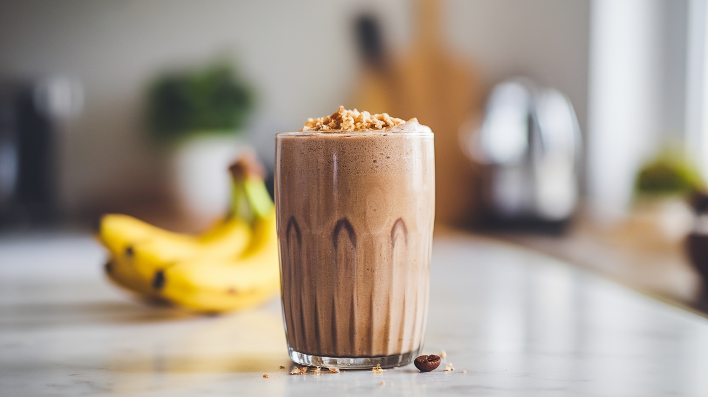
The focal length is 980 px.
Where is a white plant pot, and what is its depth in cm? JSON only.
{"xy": [204, 176], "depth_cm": 138.2}
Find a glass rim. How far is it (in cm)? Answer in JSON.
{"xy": [354, 132], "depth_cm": 53.0}
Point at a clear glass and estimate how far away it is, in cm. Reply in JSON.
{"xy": [354, 244], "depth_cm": 53.2}
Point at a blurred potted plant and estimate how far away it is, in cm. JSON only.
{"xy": [199, 131], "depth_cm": 138.7}
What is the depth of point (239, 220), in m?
0.765
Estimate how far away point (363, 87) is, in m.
1.446
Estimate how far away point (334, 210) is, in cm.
53.0
